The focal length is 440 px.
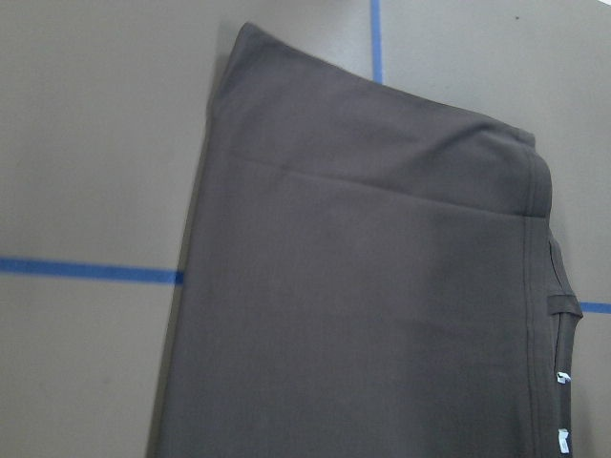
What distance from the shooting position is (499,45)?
47.6 cm

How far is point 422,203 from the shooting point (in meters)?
0.387

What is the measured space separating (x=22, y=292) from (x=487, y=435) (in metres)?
0.354

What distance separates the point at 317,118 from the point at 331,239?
0.102 metres

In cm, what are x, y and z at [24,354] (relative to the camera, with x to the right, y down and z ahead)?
(-16.4, 7.2, 25.7)

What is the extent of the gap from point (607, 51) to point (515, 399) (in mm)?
455

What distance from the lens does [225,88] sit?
1.119 ft

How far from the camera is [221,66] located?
1.142ft

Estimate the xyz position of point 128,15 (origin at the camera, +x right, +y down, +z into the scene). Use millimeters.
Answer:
(-132, -160, 329)

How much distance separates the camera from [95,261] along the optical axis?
11.12 inches

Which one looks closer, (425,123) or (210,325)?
(210,325)

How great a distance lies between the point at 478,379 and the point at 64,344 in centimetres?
31.0

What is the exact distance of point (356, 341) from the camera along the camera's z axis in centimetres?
33.6

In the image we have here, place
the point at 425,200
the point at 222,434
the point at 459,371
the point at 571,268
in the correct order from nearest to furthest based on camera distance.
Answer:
the point at 222,434
the point at 459,371
the point at 425,200
the point at 571,268

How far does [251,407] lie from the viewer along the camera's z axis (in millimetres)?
297

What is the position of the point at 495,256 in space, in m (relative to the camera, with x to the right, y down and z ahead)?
(0.171, 0.022, 0.403)

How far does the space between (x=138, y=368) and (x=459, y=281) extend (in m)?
0.263

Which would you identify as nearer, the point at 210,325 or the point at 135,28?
the point at 210,325

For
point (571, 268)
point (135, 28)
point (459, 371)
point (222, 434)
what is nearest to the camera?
point (222, 434)

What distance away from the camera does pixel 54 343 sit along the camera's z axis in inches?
10.40

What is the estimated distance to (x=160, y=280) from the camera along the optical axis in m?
0.294

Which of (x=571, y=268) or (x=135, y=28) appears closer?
(x=135, y=28)

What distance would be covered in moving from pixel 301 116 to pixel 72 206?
0.183 m
